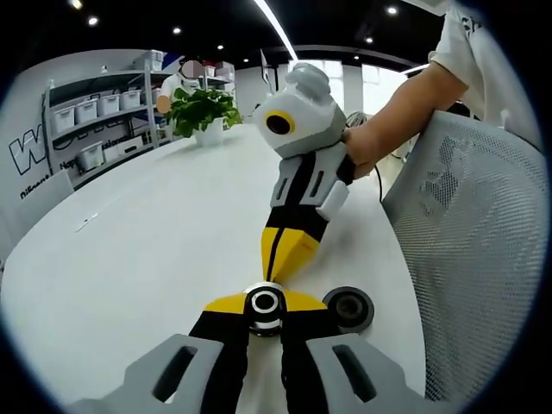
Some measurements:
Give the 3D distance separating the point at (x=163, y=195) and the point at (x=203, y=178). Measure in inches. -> 4.0 inches
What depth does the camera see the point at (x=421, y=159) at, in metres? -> 0.205 metres
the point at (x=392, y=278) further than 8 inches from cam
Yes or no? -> no
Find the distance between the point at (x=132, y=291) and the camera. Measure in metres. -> 0.137 metres
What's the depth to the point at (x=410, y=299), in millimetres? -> 119 millimetres
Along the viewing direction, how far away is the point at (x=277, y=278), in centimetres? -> 14.1 centimetres
